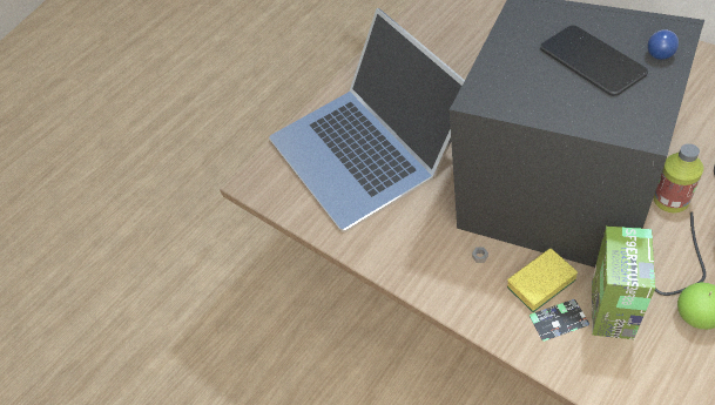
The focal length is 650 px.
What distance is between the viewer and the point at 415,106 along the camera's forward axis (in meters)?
1.33

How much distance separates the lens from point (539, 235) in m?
1.14

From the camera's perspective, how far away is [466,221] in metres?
1.21

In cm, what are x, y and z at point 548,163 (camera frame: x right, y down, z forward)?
(29.3, -5.9, 98.8)

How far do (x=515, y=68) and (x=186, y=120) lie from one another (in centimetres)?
176.3

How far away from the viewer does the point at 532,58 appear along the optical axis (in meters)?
1.03

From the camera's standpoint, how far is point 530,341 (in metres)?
1.08

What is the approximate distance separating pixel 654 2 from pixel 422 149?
2.090ft

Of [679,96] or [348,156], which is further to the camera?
[348,156]

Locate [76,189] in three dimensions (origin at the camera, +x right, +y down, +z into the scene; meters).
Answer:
(-1.033, -0.047, 2.395)

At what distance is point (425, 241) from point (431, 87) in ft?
1.00

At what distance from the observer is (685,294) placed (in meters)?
1.03

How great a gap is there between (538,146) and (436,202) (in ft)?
1.15

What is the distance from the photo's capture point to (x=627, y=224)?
101.7 centimetres

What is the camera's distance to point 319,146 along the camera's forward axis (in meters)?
1.42
